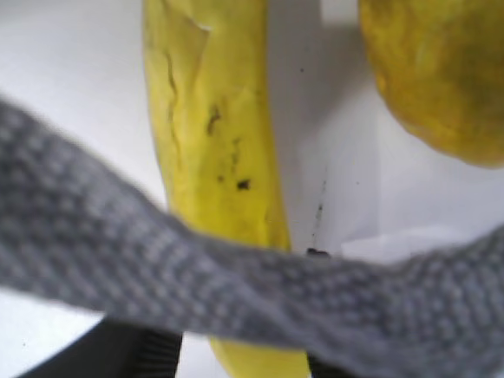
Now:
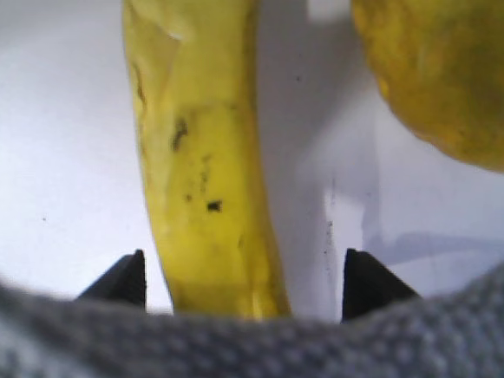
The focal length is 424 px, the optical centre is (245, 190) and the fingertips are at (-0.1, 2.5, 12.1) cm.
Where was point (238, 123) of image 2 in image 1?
[261, 109]
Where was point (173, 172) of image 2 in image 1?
[206, 155]
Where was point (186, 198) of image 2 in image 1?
[218, 179]
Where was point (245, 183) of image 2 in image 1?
[270, 165]
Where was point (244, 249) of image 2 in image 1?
[269, 222]
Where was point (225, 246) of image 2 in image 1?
[252, 221]
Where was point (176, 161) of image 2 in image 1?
[210, 145]
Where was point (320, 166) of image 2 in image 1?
[320, 154]
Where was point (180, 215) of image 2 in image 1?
[212, 195]
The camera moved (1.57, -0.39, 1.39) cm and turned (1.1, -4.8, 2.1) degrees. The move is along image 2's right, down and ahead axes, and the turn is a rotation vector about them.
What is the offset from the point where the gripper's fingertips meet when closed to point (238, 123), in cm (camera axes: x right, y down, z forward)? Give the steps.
In image 1: (261, 109)
Lens distortion: small
Corrected for the turn = (261, 109) rotated by (-1.1, 4.8, -2.1) degrees = (294, 116)
Shift in x = 294 - 238 = 56 px
Pixels from centre = 294 - 245 = 49 px
Depth = (focal length × move right - pixels from centre × move ahead) / shift = (424 × 1.57 - 49 × 1.39) / 56 = (665.68 - 68.11) / 56 = 597.57 / 56 = 10.7 cm
Right of the camera = (x - centre x) × depth / focal length = (238 - 245) × 10.7 / 424 = -0.2 cm
Down from the camera = (y - centre y) × depth / focal length = (123 - 190) × 10.7 / 424 = -1.7 cm
From the fingertips = (right, down, depth) - fingertips = (-0.2, -1.7, 10.7) - (-0.1, 2.5, 12.1) = (-0.1, -4.2, -1.4) cm
Between the fingers? no
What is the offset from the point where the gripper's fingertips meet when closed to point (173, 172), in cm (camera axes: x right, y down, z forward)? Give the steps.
In image 1: (206, 155)
Lens distortion: small
Corrected for the turn = (206, 155) rotated by (-1.1, 4.8, -2.1) degrees = (241, 164)
Shift in x = 241 - 173 = 68 px
Pixels from centre = 241 - 245 = -4 px
Depth = (focal length × move right - pixels from centre × move ahead) / shift = (424 × 1.57 - (-4) × 1.39) / 68 = (665.68 - (-5.56)) / 68 = 671.24 / 68 = 9.9 cm
Right of the camera = (x - centre x) × depth / focal length = (173 - 245) × 9.9 / 424 = -1.7 cm
Down from the camera = (y - centre y) × depth / focal length = (172 - 190) × 9.9 / 424 = -0.4 cm
From the fingertips = (right, down, depth) - fingertips = (-1.7, -0.4, 9.9) - (-0.1, 2.5, 12.1) = (-1.6, -2.9, -2.2) cm
Between the fingers? no
